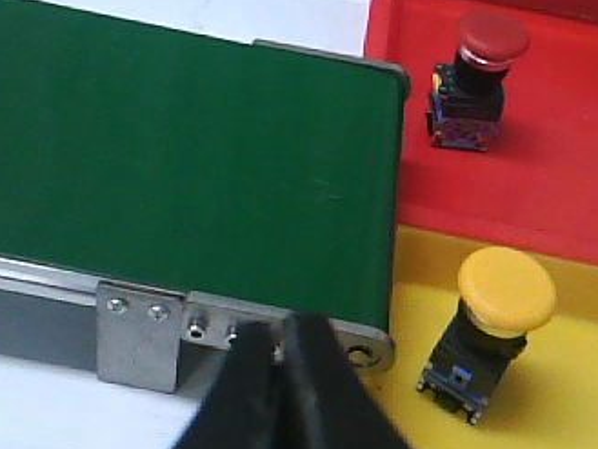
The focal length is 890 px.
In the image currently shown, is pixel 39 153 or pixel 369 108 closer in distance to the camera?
pixel 39 153

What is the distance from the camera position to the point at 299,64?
0.423m

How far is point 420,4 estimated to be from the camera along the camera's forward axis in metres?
0.586

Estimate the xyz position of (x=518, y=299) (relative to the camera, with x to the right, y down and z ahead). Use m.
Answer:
(0.083, 0.028, 0.346)

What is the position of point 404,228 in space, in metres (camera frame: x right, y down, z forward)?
(0.050, 0.002, 0.424)

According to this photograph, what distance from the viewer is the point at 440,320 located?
0.429 meters

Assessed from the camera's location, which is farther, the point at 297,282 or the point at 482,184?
the point at 482,184

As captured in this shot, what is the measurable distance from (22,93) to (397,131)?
0.549ft

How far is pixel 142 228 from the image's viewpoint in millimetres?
350

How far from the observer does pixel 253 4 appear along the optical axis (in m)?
0.569

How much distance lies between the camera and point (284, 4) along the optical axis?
574 mm

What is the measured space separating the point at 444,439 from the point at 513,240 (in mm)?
98

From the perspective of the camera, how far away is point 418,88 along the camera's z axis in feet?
1.746

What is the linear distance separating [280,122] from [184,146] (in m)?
0.046

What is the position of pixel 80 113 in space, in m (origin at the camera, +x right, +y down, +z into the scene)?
(-0.094, -0.048, 0.383)

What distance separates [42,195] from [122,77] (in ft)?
0.250

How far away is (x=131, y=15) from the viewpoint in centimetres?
54.1

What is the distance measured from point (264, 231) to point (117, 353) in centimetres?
7.7

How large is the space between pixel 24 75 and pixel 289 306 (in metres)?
0.162

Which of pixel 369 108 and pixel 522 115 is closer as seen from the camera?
pixel 369 108

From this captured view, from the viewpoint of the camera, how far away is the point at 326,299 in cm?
34.3

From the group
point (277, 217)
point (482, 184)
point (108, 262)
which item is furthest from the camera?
point (482, 184)

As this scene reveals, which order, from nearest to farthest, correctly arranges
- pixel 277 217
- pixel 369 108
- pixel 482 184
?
pixel 277 217 < pixel 369 108 < pixel 482 184
